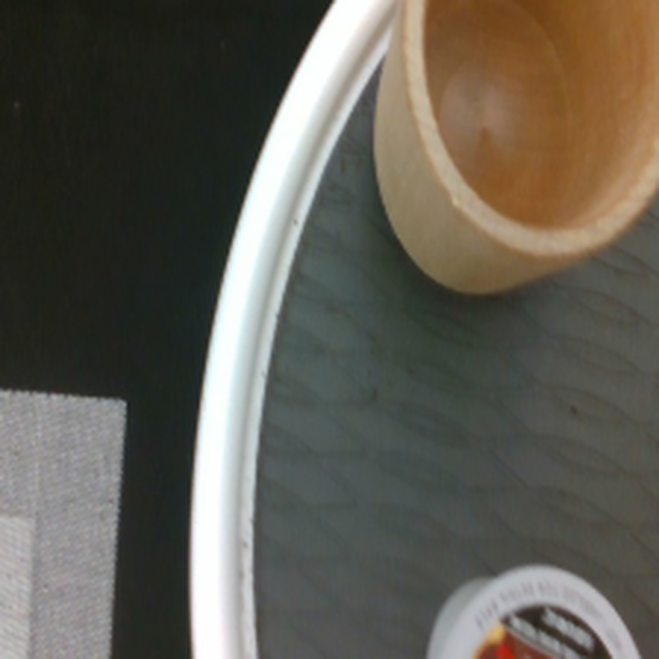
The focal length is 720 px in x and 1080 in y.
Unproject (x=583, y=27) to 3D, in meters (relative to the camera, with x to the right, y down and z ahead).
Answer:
(0.062, -0.051, 0.184)

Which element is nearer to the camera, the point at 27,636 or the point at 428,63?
the point at 428,63

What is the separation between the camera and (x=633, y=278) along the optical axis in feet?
0.717

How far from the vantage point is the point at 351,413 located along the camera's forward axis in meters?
0.210

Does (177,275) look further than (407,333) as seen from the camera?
Yes

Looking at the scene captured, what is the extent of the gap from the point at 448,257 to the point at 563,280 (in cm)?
5.9

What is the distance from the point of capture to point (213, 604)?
0.195 metres

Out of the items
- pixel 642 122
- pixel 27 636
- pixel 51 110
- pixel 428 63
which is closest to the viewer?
pixel 642 122

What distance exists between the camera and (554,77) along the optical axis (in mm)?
198

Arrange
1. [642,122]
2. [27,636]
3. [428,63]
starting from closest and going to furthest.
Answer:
[642,122] < [428,63] < [27,636]

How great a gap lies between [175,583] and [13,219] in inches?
6.13

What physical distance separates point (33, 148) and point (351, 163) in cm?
24.8

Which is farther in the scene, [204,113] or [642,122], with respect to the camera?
[204,113]

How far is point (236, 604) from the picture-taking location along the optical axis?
0.199 meters

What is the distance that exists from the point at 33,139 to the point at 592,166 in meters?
0.316

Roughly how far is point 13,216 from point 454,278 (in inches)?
11.34

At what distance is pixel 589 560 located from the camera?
211mm

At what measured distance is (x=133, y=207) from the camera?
39.1 centimetres

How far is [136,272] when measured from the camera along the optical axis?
38.8 cm

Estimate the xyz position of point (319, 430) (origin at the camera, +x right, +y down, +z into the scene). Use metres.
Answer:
(-0.006, 0.019, 0.209)

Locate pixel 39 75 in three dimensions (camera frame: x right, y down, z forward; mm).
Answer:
(-163, -93, 397)

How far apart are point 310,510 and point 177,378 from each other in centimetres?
19.4

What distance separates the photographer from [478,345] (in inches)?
8.43
